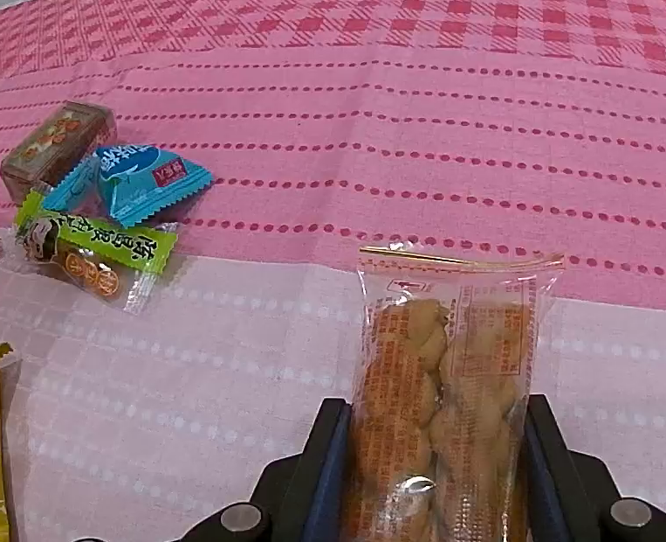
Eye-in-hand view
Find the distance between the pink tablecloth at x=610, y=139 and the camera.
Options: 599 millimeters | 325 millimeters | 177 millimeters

177 millimeters

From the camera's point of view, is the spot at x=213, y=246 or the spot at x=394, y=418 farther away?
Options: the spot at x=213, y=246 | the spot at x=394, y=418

the spot at x=213, y=246

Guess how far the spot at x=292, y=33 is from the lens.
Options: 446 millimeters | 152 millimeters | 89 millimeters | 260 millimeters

260 millimeters

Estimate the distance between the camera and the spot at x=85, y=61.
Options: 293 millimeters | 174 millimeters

293 millimeters

